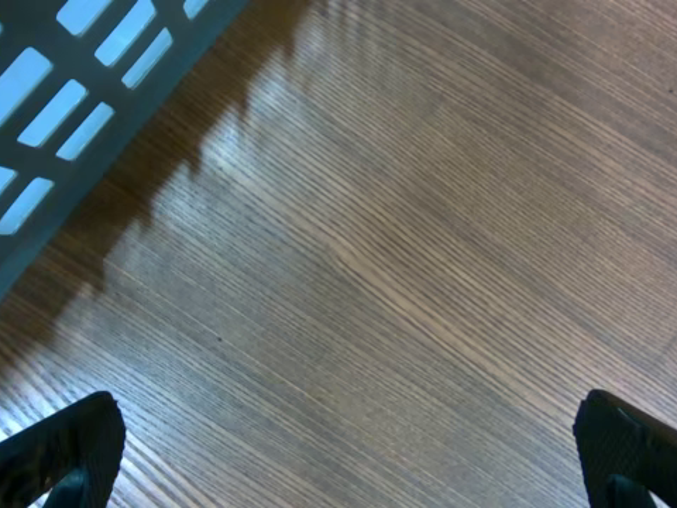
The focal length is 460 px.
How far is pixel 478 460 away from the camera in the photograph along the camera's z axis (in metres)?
0.214

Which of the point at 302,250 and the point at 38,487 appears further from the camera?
the point at 302,250

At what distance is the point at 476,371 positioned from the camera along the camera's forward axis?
0.711 ft

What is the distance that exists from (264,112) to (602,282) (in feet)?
0.613

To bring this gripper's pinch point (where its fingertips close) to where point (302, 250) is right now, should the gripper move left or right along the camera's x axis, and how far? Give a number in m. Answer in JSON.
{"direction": "left", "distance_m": 0.019}

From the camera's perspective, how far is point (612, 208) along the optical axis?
22.1 cm

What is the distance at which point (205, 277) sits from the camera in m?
0.224

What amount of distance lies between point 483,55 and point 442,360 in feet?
0.504

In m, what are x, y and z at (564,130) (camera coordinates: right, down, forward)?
(0.114, -0.062, 0.225)

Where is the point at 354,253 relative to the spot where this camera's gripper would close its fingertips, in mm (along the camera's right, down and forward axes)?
(6, -34, 128)

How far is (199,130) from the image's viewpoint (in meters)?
0.229

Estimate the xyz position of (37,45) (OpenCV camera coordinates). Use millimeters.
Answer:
(-82, -57, 127)

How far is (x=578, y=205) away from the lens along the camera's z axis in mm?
222

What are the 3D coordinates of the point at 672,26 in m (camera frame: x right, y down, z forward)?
(0.172, -0.117, 0.228)

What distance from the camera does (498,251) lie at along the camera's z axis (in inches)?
8.70

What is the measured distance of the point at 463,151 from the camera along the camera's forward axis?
225 millimetres

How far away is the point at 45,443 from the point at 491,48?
0.240 meters

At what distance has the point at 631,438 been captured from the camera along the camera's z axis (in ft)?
0.248

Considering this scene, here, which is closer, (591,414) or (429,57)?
(591,414)

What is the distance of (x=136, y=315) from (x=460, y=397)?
0.161 meters

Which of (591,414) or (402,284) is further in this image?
(402,284)

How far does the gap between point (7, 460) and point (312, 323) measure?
15.8 centimetres

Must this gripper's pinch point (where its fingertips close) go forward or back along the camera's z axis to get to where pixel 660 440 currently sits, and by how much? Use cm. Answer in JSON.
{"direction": "back", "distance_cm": 2.6}

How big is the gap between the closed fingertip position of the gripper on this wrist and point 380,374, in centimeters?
12.6

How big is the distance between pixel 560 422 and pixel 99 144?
0.799 ft
